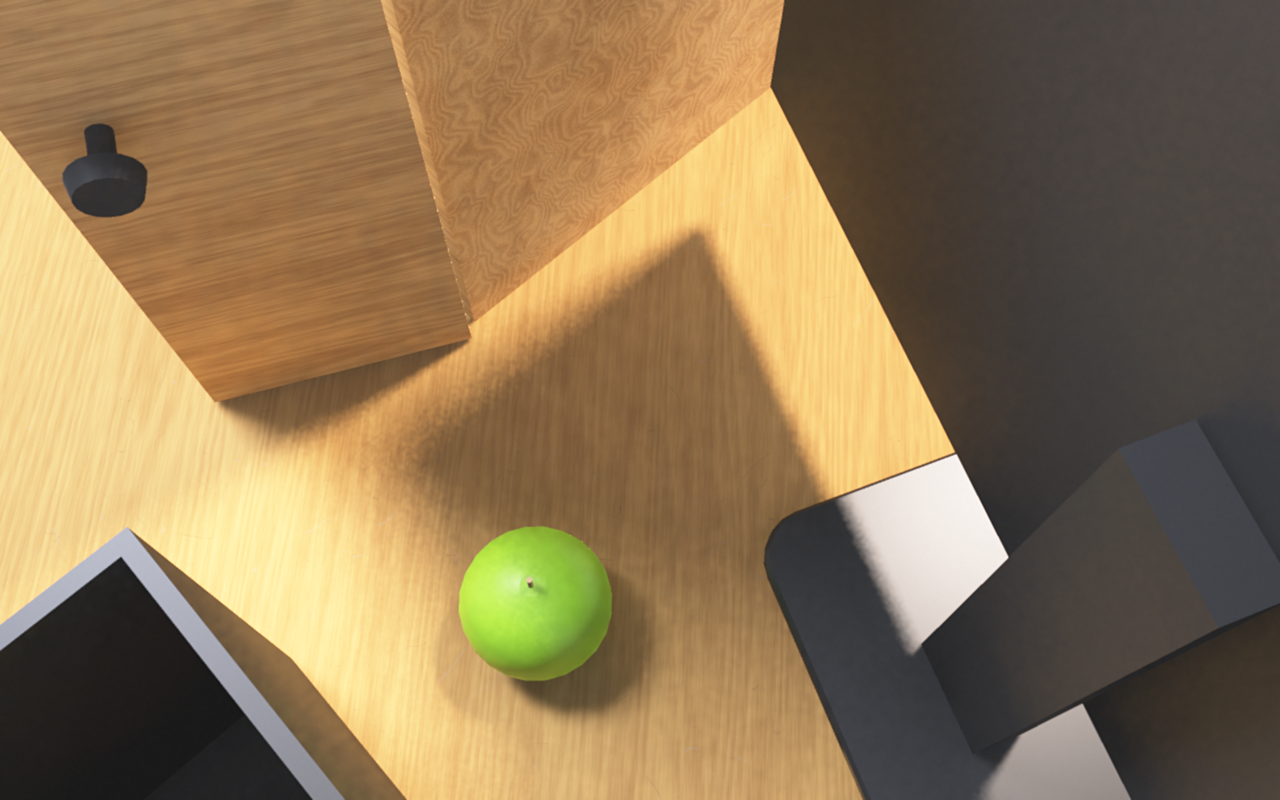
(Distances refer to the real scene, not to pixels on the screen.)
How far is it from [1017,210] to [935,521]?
241 millimetres

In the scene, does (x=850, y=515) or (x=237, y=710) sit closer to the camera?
(x=237, y=710)

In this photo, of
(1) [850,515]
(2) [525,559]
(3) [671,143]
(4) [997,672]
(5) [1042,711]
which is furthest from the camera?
(3) [671,143]

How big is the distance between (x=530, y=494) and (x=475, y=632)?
0.317 ft

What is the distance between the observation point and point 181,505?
25.59 inches

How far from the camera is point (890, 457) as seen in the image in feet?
2.172

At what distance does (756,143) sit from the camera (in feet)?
2.408

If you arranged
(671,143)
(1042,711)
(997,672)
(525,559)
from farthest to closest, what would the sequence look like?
(671,143), (525,559), (997,672), (1042,711)

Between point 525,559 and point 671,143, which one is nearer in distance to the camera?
point 525,559

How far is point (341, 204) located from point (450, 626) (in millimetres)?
214

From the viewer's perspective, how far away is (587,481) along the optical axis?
2.153 ft

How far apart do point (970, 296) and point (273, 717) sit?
0.292m

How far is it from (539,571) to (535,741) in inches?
3.62

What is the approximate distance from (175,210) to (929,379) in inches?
12.66

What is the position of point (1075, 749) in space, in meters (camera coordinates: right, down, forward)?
(0.202, 0.162, 0.597)

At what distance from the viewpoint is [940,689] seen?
60.7 centimetres

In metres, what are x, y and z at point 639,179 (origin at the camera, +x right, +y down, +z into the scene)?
(0.000, -0.122, 0.710)

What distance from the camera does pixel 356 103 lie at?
1.577ft

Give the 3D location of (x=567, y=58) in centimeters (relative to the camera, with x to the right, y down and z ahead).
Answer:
(-3.2, -14.9, 56.4)

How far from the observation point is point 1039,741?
1.964 feet

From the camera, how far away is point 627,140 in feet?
2.179

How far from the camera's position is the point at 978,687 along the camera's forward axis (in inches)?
21.88

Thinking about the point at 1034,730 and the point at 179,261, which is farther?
the point at 1034,730
